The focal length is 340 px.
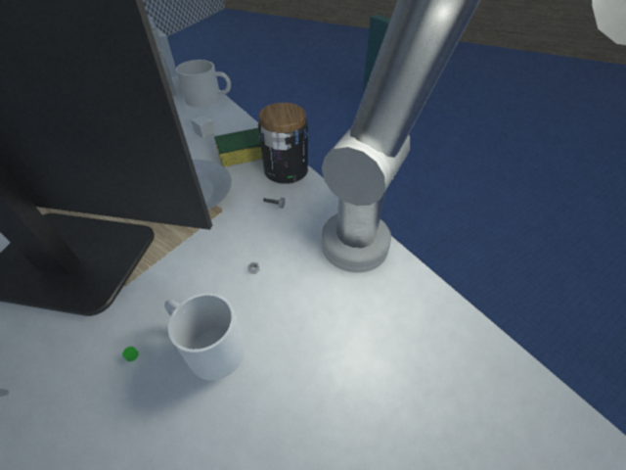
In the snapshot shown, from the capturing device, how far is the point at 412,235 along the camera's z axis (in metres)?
1.629

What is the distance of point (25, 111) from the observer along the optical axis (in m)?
0.330

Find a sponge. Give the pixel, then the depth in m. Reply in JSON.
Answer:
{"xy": [239, 147], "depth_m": 0.684}

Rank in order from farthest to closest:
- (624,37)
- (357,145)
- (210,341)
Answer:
(210,341), (357,145), (624,37)

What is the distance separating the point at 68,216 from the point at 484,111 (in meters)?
2.594

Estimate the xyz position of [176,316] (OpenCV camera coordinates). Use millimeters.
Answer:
(-155, 93, 391)

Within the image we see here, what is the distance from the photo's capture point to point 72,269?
0.513 meters

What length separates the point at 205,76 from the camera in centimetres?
82.6

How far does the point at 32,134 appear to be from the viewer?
351mm

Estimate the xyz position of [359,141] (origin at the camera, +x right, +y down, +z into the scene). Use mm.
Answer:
(52, -105, 386)

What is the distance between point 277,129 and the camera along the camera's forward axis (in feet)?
1.896

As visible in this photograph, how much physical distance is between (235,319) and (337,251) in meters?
0.188

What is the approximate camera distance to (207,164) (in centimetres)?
68.1

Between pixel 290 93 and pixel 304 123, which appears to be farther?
pixel 290 93

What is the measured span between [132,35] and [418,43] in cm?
22.8

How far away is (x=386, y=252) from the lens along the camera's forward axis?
521 millimetres

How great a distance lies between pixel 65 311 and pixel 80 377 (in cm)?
10.5

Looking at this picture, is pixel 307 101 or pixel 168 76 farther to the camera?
pixel 307 101

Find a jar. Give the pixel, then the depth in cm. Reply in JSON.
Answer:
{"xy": [284, 142], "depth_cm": 59.1}

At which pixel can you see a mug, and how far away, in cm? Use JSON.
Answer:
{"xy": [201, 84], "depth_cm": 83.2}
